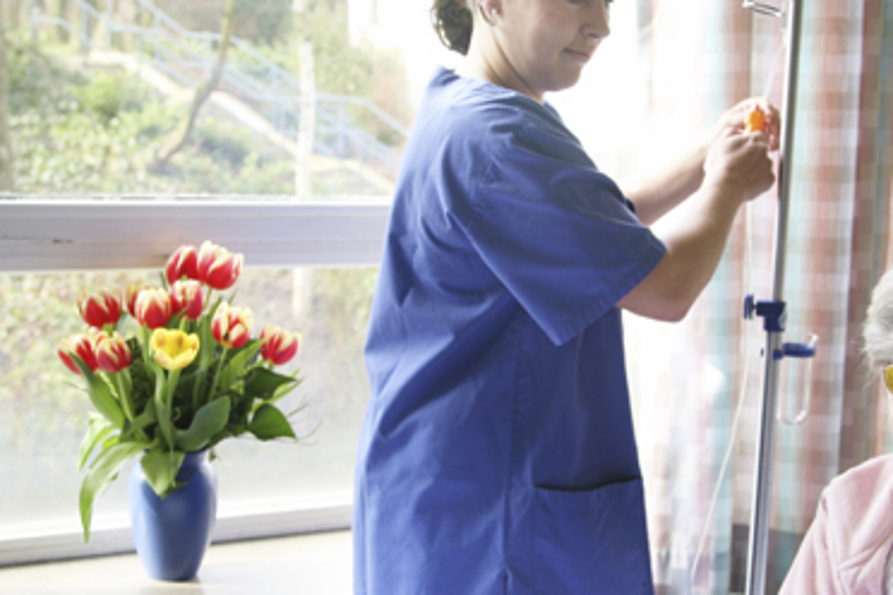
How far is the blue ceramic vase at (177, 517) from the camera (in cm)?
221.7
